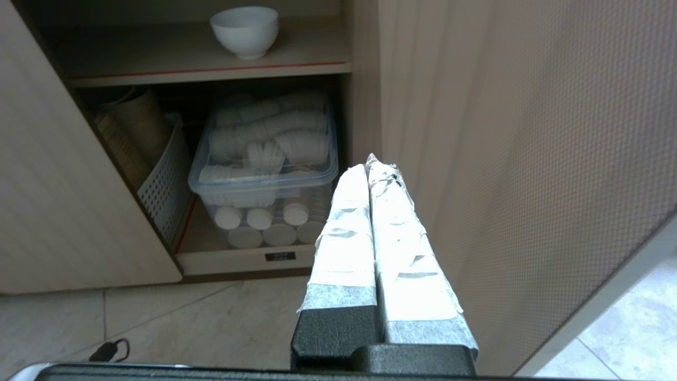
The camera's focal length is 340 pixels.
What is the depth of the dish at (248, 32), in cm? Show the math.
Actual size ≈ 10.6 cm
Edges: (213, 32), (278, 32)
Size in the image = 278 − 213 = 65 px
Distance from the camera = focal length × actual size / size in the image = 340 × 10.6 / 65 = 55.4 cm
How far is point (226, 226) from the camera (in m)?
0.756
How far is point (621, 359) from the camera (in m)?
0.694
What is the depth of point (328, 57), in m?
0.593
